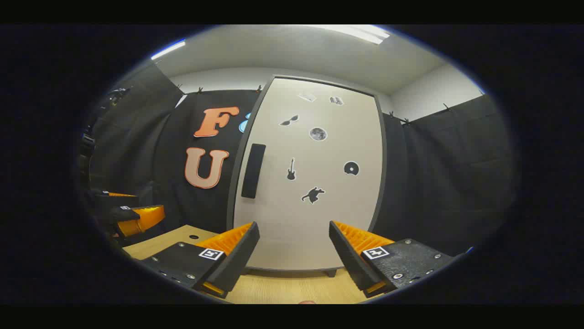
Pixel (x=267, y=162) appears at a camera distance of 34.7 centimeters.
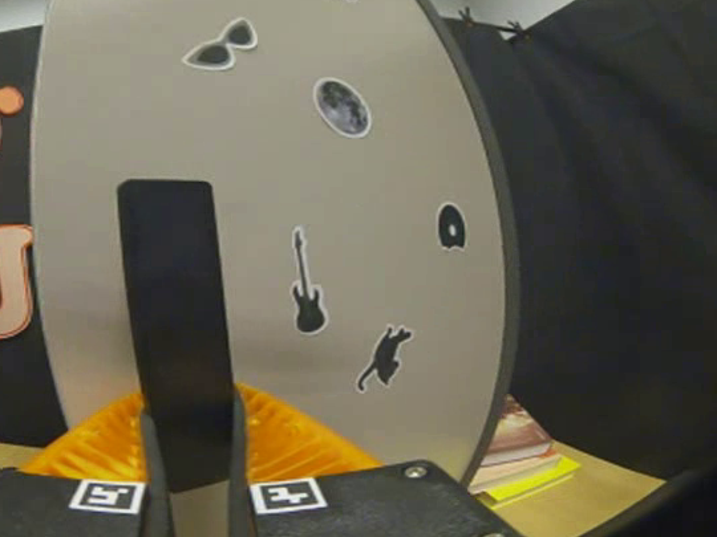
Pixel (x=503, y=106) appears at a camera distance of 109.0 centimeters.
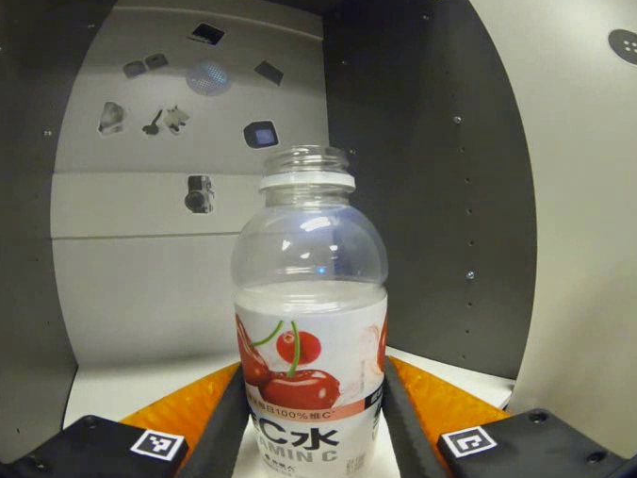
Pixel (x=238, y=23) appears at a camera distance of 33.4 centimeters.
